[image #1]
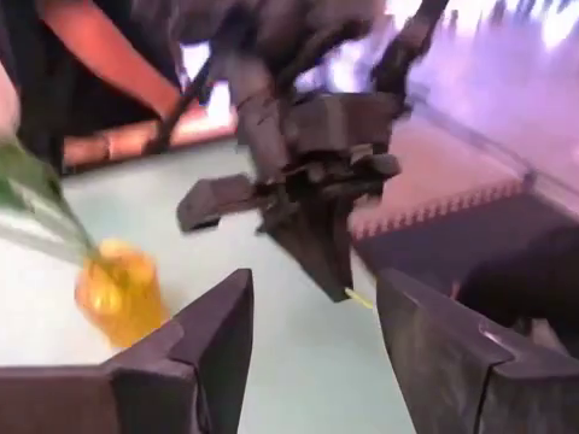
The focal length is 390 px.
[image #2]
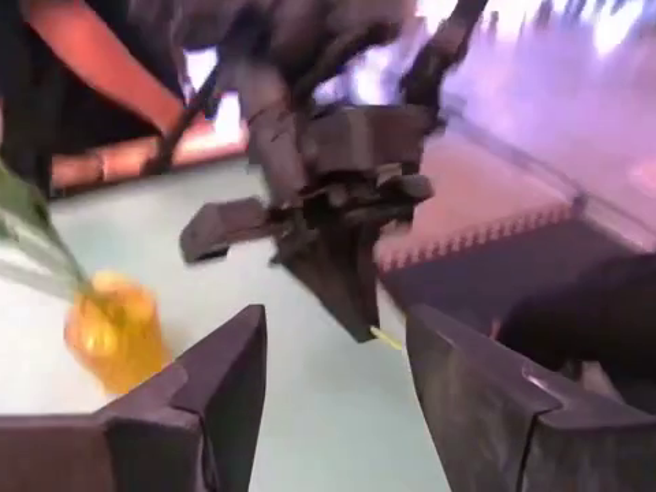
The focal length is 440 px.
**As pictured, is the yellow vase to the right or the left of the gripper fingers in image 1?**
left

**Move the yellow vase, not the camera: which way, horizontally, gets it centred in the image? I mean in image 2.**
right

